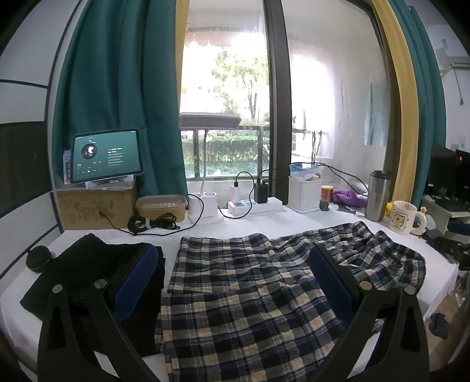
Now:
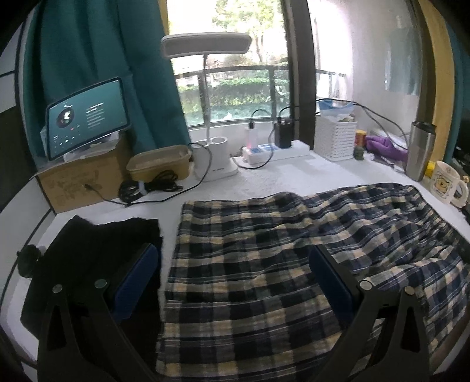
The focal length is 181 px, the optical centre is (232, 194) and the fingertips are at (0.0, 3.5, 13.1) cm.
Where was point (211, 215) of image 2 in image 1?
[201, 247]
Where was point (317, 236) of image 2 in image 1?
[278, 262]
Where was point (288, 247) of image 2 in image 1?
[256, 267]
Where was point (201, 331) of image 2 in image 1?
[185, 309]
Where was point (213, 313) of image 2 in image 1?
[193, 298]
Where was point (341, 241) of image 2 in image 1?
[297, 265]
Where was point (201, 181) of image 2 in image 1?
[194, 224]
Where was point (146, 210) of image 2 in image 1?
[150, 240]
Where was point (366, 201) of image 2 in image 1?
[318, 239]
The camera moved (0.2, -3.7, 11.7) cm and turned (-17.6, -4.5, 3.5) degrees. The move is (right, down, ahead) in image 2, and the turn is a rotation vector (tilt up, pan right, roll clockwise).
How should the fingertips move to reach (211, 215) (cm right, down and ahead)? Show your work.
In image 1: (201, 247)
Lens distortion: too large to triangulate
Depth by eye ≈ 29.0 cm
Right of the camera = (x − centre x) × depth ÷ focal length = (211 − 232) × 29.0 ÷ 181 = -3.4 cm
Down from the camera = (y − centre y) × depth ÷ focal length = (215 − 194) × 29.0 ÷ 181 = 3.4 cm
Offset = (right, down, depth) − fingertips = (-3.4, 3.4, 29.0) − (0.0, 3.5, 13.1) = (-3.4, -0.1, 15.9) cm
Is that point where the fingertips would close? no
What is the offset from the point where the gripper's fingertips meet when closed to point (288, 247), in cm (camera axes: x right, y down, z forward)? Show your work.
In image 1: (256, 267)
Lens distortion: too large to triangulate
Depth by eye ≈ 22.1 cm
Right of the camera ≈ 7.4 cm
Down from the camera ≈ 7.0 cm
Offset = (right, down, depth) − fingertips = (7.4, 7.0, 22.1) − (0.0, 3.5, 13.1) = (7.4, 3.5, 9.0) cm
Is that point where the fingertips would close? no
